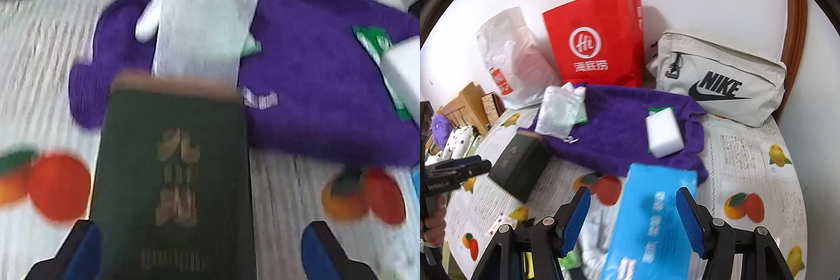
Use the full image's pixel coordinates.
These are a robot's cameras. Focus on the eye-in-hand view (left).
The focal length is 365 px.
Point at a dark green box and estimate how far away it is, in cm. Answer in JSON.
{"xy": [175, 188], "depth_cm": 16.8}
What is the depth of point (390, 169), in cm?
28.4
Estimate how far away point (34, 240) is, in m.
0.198
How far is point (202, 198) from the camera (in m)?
0.169
